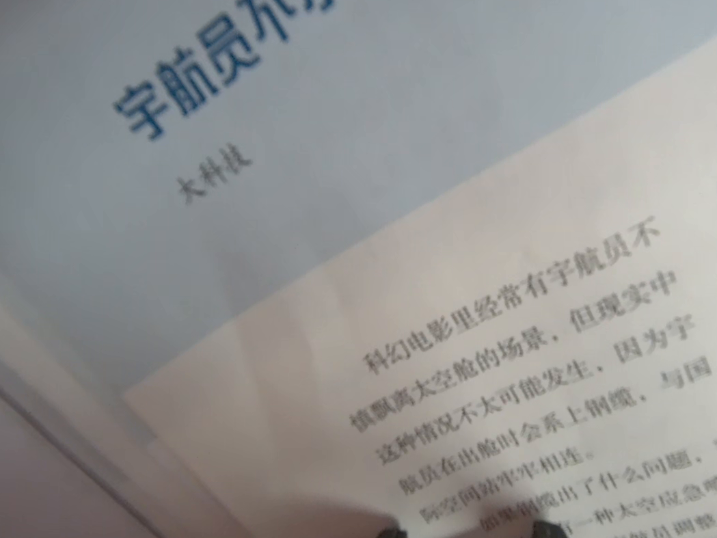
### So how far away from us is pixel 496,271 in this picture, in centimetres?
6.9 cm

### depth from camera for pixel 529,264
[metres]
0.067 m

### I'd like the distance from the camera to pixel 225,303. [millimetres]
83 mm

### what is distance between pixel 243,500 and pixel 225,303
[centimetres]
3.6 cm

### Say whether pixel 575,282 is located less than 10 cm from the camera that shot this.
Yes

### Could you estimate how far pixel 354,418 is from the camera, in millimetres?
85 mm

